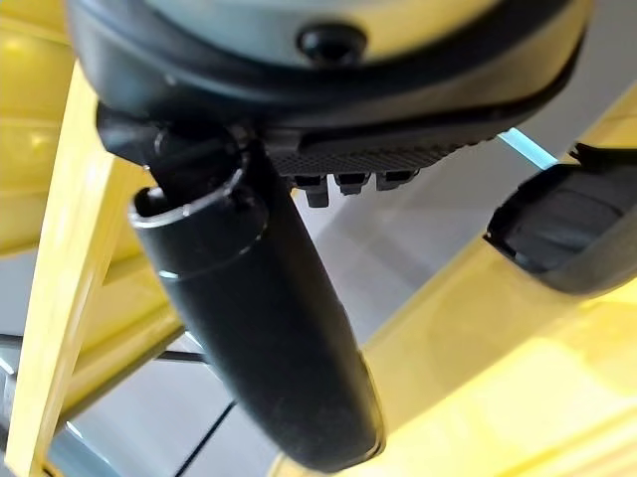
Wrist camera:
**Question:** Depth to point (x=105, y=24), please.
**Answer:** It's 42 millimeters away.

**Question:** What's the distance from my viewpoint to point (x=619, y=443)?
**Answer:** 154 millimeters, roughly.

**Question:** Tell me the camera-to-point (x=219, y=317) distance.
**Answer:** Point (x=219, y=317) sits about 64 millimeters away.

